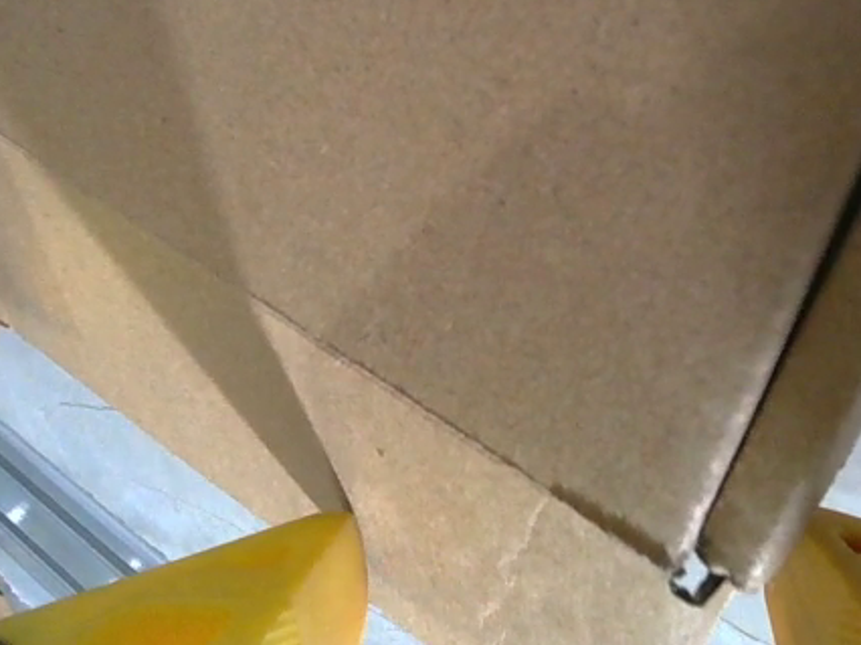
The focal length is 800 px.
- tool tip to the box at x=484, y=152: 5.5 centimetres
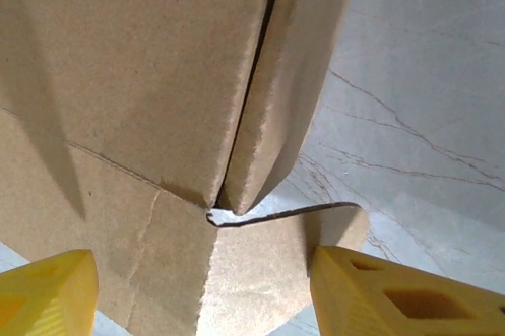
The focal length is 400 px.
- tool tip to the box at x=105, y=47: 5.6 centimetres
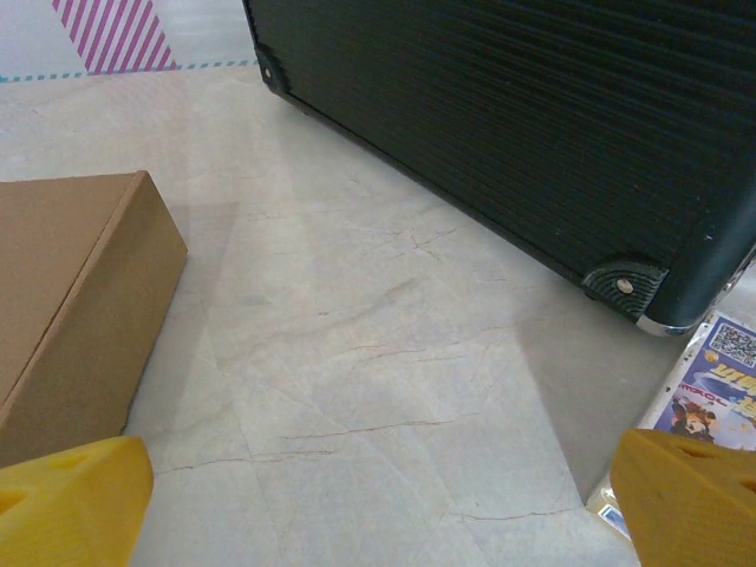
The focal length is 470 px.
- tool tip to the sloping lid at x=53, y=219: 17.3 centimetres
